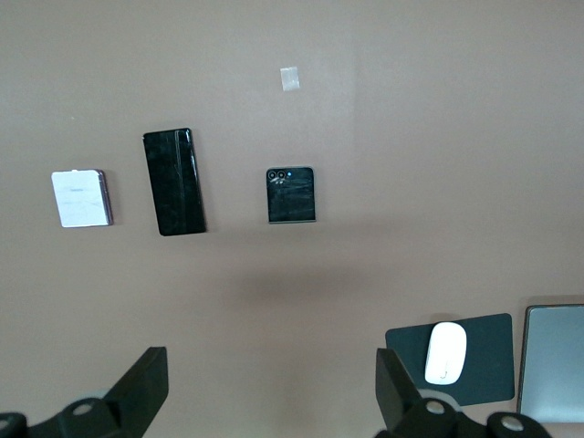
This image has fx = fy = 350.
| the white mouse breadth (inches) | 2.2 |
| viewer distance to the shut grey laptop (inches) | 22.6 |
